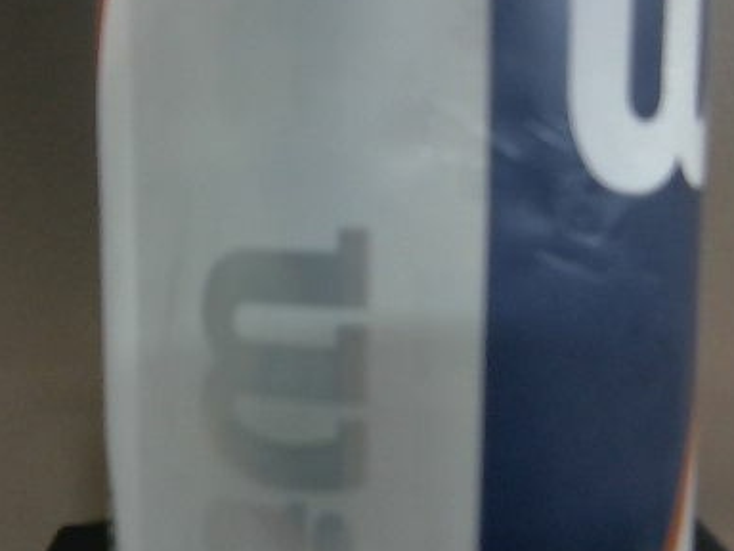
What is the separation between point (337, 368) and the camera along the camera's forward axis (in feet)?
0.309

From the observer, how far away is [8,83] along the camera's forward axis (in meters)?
0.135

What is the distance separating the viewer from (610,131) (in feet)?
0.362

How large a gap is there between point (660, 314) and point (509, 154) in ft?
0.133

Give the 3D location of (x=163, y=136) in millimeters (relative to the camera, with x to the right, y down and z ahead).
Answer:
(-22, -15, 94)

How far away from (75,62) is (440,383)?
0.268ft

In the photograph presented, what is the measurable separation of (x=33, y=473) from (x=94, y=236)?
4.1 centimetres

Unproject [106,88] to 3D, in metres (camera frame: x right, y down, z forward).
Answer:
(-0.030, -0.021, 0.098)

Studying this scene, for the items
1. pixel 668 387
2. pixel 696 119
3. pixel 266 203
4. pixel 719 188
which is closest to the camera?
pixel 266 203

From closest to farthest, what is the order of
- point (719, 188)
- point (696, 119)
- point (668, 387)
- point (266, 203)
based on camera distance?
point (266, 203), point (668, 387), point (696, 119), point (719, 188)

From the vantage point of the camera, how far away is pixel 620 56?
0.361 ft

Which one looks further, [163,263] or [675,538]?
[675,538]

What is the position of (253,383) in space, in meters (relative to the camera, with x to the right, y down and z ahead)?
(-0.012, 0.011, 0.094)

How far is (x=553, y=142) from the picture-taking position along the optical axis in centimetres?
10.4

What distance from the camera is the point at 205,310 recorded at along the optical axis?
9.4 cm

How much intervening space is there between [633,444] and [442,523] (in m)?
0.031

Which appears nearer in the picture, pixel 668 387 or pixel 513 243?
pixel 513 243

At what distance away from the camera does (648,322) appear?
122 mm

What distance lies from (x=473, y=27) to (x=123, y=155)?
0.134ft

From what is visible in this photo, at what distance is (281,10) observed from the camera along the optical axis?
0.295ft

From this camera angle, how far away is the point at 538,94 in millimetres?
102

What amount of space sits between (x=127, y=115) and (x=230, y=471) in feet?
0.132
